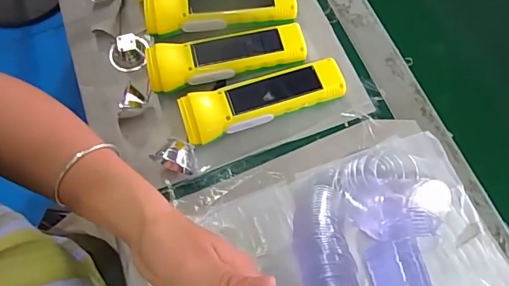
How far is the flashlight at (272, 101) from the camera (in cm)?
43.8
